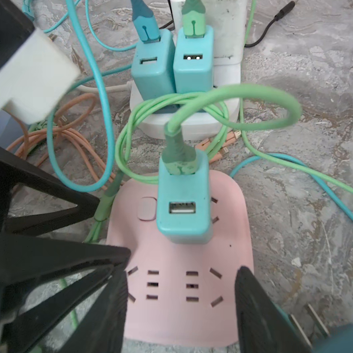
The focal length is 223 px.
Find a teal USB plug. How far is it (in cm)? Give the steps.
Location: (184, 207)
Edges: (157, 198), (209, 195)
Span in pixels = √((209 - 157)² + (198 - 195)²) = 52 px
Physical span ≈ 2.5 cm
Distance from the camera = focal length · physical span / span in pixels = 223 · 2.5 / 52 = 10.7 cm
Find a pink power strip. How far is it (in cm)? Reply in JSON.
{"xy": [184, 303], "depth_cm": 13.0}
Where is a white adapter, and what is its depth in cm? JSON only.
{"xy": [217, 11], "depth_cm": 15.4}
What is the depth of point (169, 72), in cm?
15.3
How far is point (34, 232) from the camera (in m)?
0.16
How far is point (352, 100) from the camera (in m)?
0.20
